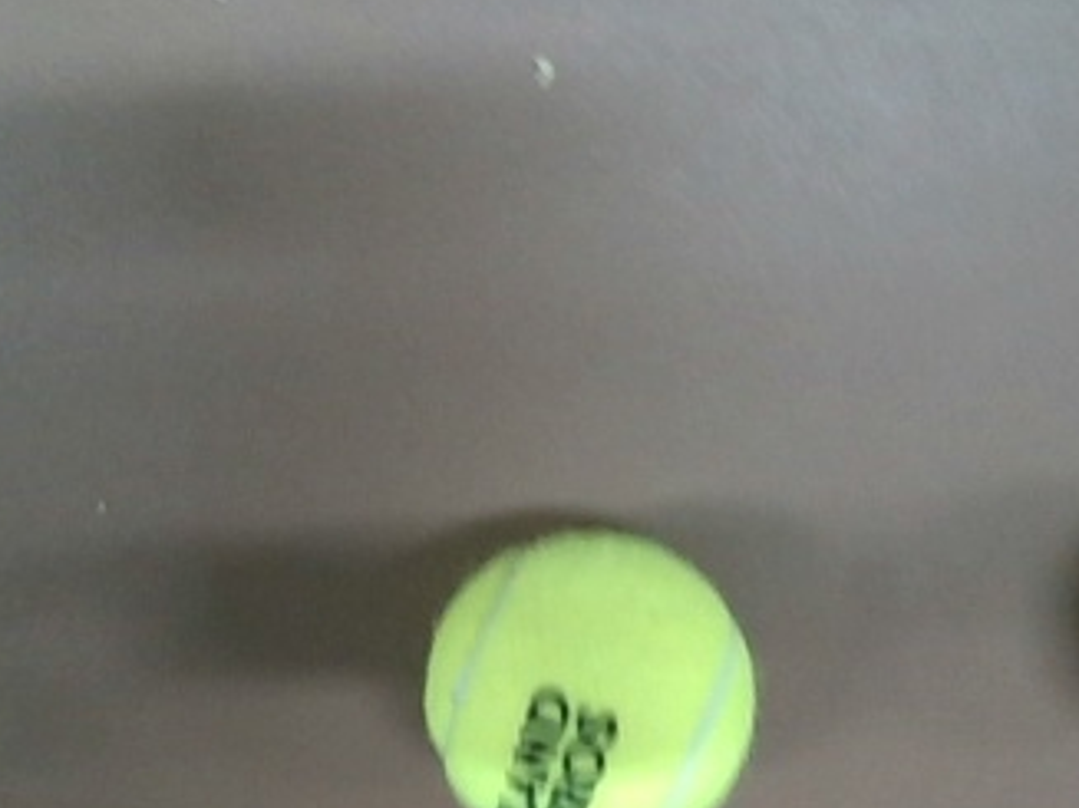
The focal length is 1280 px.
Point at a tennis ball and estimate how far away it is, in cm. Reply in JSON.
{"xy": [592, 674], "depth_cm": 23.5}
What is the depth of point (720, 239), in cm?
26.8
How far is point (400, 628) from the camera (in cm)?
29.3
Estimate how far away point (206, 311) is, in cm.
27.1
